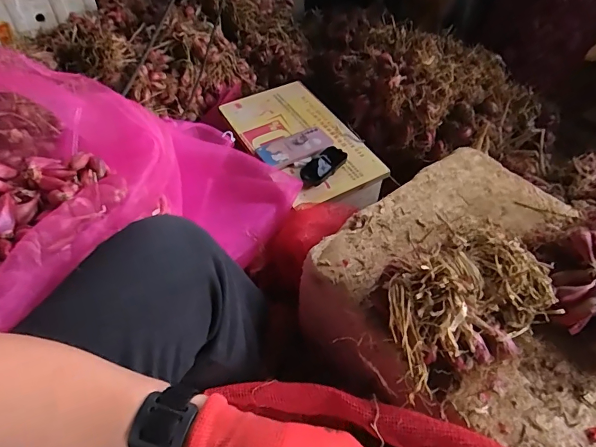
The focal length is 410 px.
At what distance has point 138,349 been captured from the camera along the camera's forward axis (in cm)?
35.2

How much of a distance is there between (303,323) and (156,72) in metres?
0.702

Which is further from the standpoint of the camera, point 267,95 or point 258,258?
point 267,95

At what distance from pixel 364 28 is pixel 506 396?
3.820ft

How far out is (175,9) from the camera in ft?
4.033

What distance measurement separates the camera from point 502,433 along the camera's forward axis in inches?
17.64

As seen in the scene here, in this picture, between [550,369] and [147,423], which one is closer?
[147,423]

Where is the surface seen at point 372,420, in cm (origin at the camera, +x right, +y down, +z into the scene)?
(8.3, 21.8, 45.3)

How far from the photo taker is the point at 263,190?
80.8cm

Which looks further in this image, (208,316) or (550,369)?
(550,369)

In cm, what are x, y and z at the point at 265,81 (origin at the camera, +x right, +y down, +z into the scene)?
(-9.1, -40.3, 116.0)

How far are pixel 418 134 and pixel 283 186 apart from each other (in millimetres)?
385

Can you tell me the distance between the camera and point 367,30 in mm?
1278

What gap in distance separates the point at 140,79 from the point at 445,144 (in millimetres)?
754

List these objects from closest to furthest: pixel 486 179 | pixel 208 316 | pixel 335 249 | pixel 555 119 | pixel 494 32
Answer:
pixel 208 316 < pixel 335 249 < pixel 486 179 < pixel 555 119 < pixel 494 32

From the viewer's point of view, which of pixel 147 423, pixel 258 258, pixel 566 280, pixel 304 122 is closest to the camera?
pixel 147 423

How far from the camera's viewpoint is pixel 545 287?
1.528 ft

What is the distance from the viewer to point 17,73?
37.1 cm

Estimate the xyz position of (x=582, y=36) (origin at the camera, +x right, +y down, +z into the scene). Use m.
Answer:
(0.893, -0.585, 1.282)

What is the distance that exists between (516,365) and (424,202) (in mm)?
267

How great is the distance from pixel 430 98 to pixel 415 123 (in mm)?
63

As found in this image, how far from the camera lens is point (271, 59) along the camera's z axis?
115.5 centimetres

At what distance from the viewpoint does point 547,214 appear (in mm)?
631
